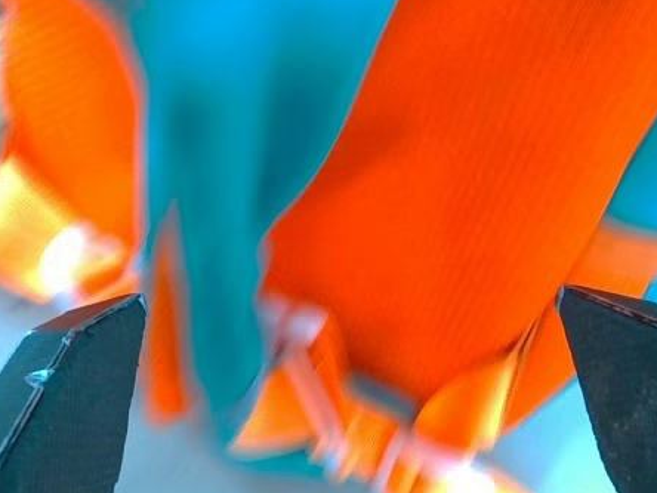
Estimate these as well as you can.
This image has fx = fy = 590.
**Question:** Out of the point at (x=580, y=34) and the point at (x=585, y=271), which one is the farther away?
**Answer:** the point at (x=585, y=271)

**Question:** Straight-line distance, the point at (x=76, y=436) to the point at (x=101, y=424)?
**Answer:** 9 millimetres

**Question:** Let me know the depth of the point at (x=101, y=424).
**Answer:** 82 millimetres

